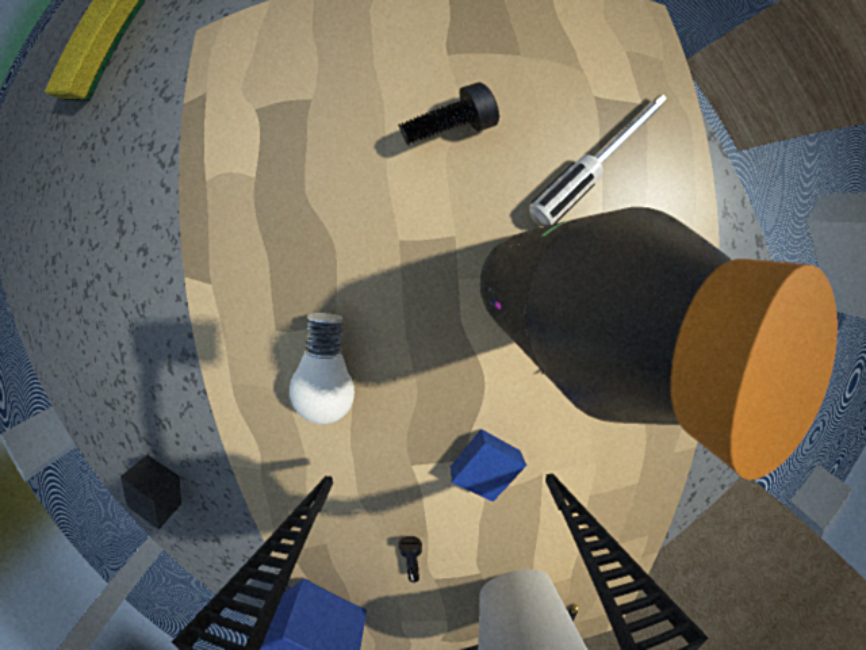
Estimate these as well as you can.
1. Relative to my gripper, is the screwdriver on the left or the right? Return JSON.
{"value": "right"}
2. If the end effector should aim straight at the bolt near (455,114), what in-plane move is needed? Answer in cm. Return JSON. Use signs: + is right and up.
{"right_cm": 0.7, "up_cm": 17.0}
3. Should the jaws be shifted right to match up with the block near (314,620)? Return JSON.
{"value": false}
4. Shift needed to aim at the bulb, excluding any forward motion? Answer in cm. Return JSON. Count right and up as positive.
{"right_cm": -5.1, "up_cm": 5.7}
